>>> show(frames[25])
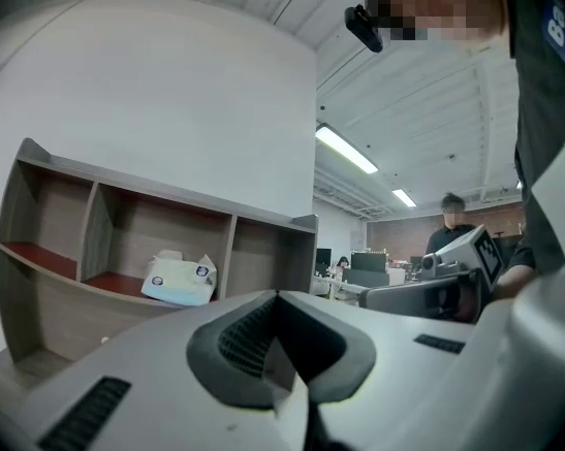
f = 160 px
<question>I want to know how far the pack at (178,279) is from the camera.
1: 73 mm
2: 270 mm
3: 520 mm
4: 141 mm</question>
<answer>2</answer>
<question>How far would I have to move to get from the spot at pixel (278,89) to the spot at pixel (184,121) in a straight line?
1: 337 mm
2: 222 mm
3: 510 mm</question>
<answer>3</answer>
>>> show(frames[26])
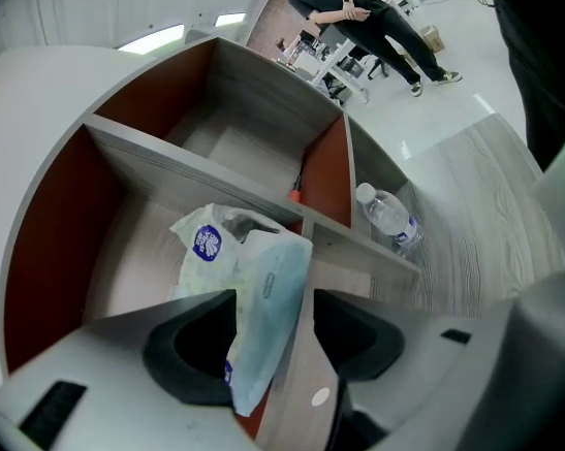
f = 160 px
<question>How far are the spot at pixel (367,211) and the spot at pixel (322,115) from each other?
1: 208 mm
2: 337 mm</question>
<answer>1</answer>
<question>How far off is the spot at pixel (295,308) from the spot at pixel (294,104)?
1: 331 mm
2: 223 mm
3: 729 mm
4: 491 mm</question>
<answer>1</answer>
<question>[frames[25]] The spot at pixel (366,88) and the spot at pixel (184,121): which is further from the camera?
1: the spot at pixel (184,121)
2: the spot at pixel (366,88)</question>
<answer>2</answer>
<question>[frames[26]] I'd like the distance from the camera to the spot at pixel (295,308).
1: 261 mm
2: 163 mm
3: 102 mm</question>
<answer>3</answer>
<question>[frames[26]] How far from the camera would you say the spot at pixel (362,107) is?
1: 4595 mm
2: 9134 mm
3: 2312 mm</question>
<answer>3</answer>
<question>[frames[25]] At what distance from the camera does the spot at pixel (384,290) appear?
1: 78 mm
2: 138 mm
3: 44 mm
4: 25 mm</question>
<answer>2</answer>
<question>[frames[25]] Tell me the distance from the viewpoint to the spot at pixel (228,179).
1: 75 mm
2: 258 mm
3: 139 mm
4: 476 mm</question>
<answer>4</answer>
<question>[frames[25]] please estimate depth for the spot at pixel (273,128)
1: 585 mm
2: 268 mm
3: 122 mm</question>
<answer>1</answer>
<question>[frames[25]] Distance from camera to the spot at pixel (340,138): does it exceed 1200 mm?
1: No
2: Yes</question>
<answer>2</answer>
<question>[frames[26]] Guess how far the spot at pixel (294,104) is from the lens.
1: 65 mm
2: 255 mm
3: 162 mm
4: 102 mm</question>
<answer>2</answer>
